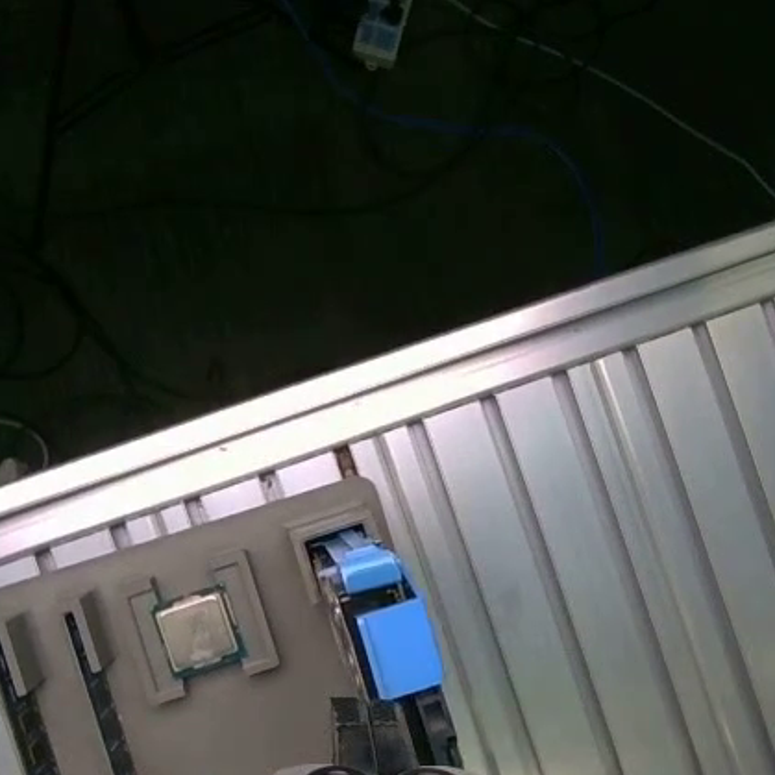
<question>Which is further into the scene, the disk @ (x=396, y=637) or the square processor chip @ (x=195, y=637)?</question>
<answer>The square processor chip.</answer>
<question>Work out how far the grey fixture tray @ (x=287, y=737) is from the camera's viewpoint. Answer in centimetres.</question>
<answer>36.0cm.</answer>
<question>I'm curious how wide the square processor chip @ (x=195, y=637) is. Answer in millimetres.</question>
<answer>33mm.</answer>
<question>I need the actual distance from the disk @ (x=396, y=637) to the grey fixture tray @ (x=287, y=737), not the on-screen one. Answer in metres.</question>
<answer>0.175m.</answer>
